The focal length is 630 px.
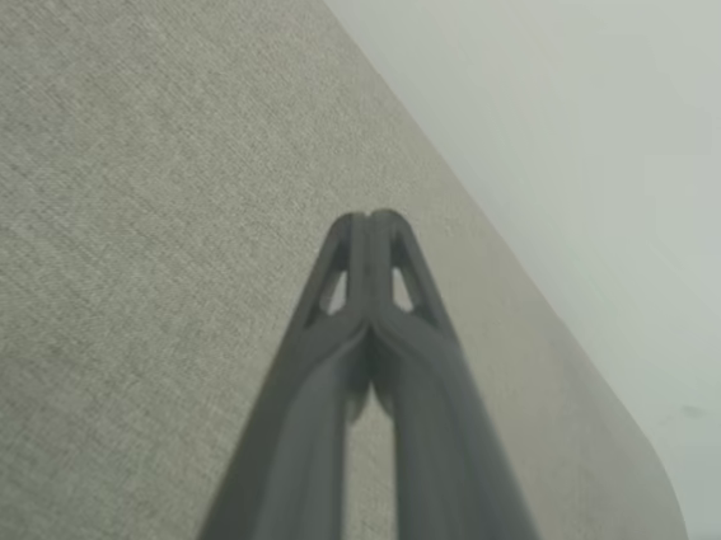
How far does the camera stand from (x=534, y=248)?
764 mm

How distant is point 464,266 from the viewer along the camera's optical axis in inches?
16.25

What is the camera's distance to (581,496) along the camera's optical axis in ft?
1.42

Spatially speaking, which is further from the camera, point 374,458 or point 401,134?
point 401,134

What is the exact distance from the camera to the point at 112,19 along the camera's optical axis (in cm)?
22.7

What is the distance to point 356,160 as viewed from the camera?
34.2 centimetres

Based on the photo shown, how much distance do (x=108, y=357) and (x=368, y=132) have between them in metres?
0.23

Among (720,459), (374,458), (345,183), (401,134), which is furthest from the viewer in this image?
(720,459)

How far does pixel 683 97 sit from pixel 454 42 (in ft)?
0.78

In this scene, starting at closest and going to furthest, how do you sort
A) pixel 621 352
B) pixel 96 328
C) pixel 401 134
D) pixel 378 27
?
pixel 96 328, pixel 401 134, pixel 378 27, pixel 621 352

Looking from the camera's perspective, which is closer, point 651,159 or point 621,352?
point 651,159

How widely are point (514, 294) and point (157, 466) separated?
33.8cm

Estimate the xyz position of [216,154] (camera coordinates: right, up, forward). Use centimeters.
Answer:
(-5.7, 4.7, 25.0)

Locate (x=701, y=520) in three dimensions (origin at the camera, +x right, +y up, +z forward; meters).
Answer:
(0.629, -0.462, 1.175)

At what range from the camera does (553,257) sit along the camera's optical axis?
2.524ft

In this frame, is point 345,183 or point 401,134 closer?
point 345,183

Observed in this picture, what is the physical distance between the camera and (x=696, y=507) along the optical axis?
114.5 centimetres

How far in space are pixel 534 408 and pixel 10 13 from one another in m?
0.36

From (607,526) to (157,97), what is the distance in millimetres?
415

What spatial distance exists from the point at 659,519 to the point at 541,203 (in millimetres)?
337

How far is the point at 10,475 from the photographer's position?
161mm

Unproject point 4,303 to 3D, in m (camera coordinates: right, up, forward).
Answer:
(-0.091, -0.008, 0.168)

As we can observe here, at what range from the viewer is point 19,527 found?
0.16 m
